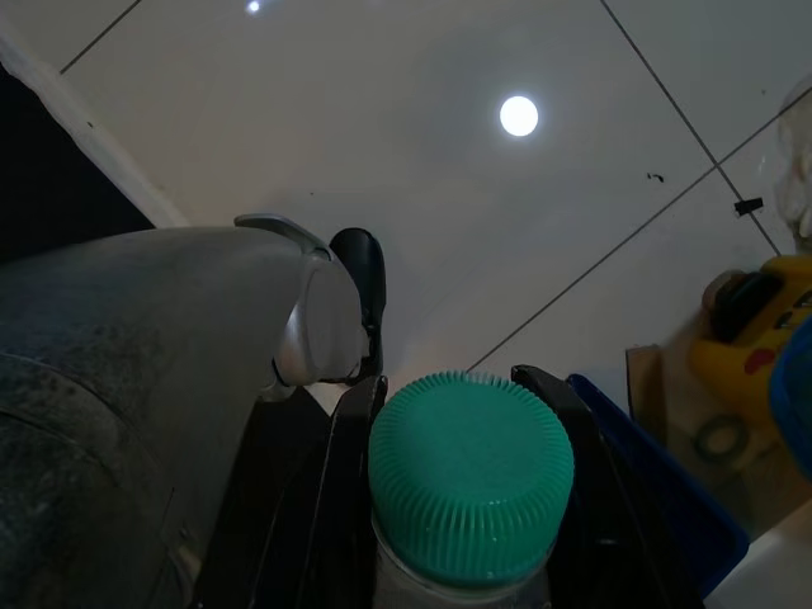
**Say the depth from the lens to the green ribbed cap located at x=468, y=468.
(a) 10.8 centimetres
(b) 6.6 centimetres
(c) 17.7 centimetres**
(b) 6.6 centimetres

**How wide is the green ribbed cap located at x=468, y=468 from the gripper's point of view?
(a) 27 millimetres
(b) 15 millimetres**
(a) 27 millimetres

